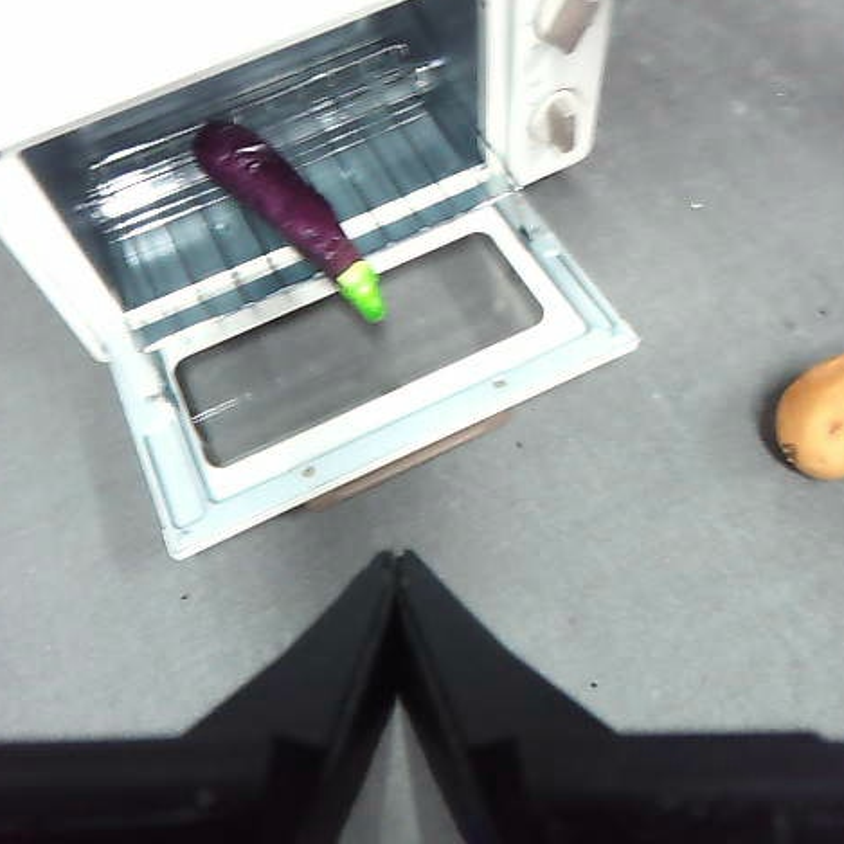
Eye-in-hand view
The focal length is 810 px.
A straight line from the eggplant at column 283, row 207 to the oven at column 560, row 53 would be one hundred eighty-six millimetres long.
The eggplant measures thirty-three millimetres across.
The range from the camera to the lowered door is five hundred fifty-one millimetres.
